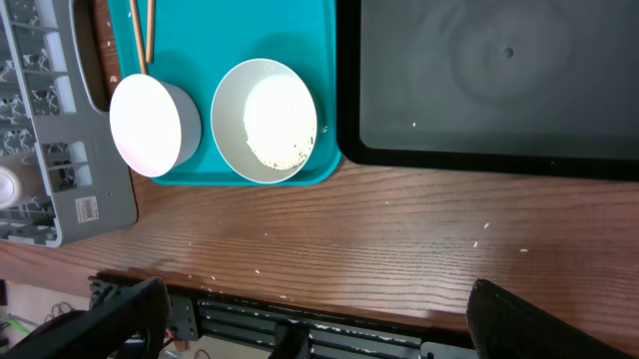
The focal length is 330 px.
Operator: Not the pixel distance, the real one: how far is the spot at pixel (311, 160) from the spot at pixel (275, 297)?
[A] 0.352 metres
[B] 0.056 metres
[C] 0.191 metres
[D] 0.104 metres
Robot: [C]
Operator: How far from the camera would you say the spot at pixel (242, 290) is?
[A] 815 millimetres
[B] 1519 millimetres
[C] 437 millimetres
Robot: [C]
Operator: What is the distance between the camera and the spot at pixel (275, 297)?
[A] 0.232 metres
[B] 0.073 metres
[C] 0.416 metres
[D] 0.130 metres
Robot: [C]
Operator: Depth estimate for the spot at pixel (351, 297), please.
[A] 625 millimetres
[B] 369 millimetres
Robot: [B]
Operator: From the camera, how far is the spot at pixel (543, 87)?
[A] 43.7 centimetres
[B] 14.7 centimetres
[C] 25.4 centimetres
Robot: [C]
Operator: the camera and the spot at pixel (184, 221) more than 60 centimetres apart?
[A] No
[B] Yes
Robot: [A]
